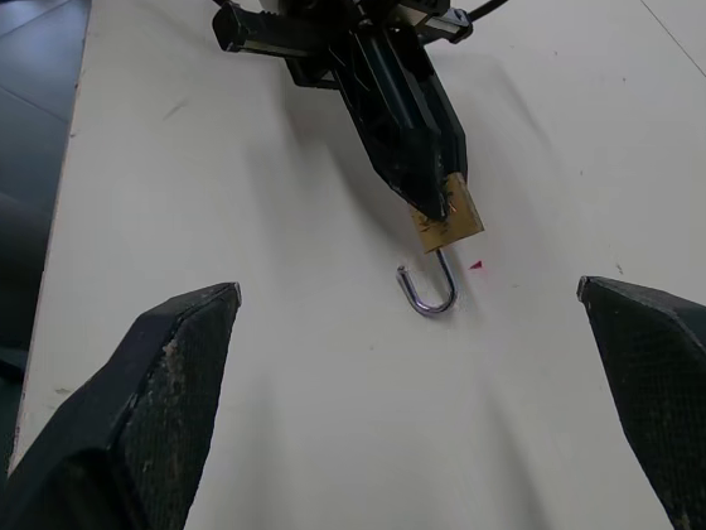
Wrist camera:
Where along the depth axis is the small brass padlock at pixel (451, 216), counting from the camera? 18.1 cm.
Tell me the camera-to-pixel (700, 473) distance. 6.8 cm.
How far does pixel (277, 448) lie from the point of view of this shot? 16.2 cm.
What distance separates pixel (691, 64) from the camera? 33.4 cm.
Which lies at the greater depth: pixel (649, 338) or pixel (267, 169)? Pixel (267, 169).
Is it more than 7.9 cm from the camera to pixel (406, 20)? Yes.
